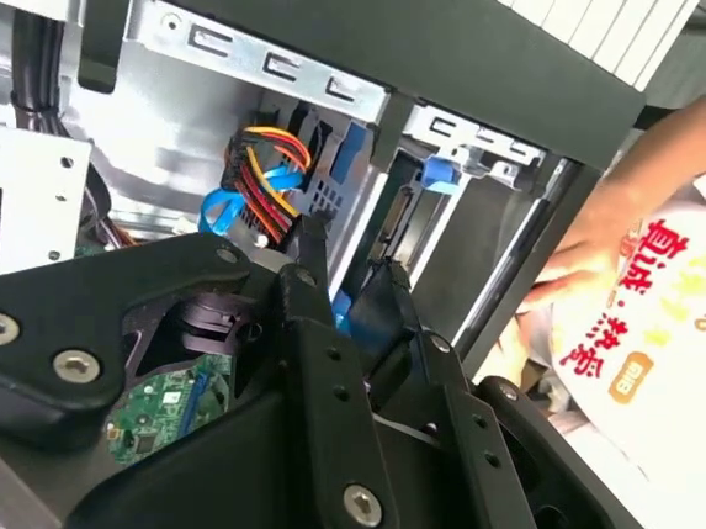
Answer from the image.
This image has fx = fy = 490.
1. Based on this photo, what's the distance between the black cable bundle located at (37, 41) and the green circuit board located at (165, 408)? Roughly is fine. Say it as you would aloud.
Thirty-three centimetres.
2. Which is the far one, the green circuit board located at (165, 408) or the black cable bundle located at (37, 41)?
The green circuit board.
